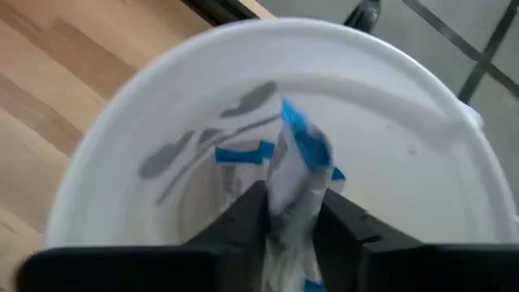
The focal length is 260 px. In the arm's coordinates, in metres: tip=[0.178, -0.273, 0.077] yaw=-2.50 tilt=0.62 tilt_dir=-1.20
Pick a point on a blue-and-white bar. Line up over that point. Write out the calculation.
Blue-and-white bar: at (296, 174)
Going straight down, the gripper lands at: (290, 190)
Error right in the image ≈ -0.009 m (measured parallel to the ground, though from here the point appears right of the landing spot)
Error up in the image ≈ 0.002 m
Image right, in the arm's axes = (cos(yaw), sin(yaw)) = (cos(-2.50), sin(-2.50)) = (-0.801, -0.598)
Image up, in the arm's axes = (-sin(yaw), cos(yaw)) = (0.598, -0.801)
Move = error right × image right + error up × image up = -0.009 × (-0.801, -0.598) + 0.002 × (0.598, -0.801) = (0.008, 0.004) m
Goal = tip + move = (0.178, -0.273) + (0.008, 0.004) = (0.186, -0.269) m
Distance to move = √(0.008² + 0.004²) = 0.009 m
Already lined up (within 0.02 m)? 0.009 < 0.02, so yes
